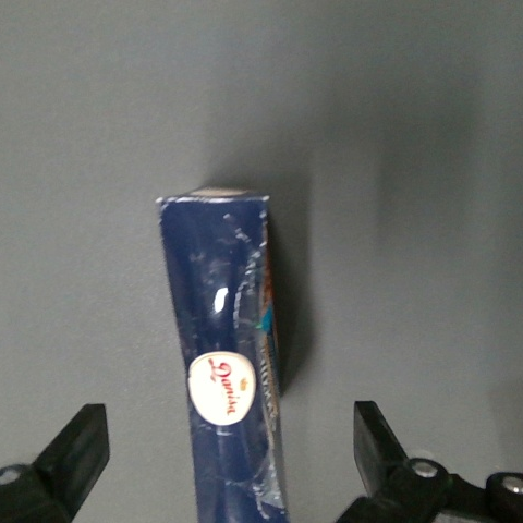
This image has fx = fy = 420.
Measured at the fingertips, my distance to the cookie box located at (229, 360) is 0.028m.
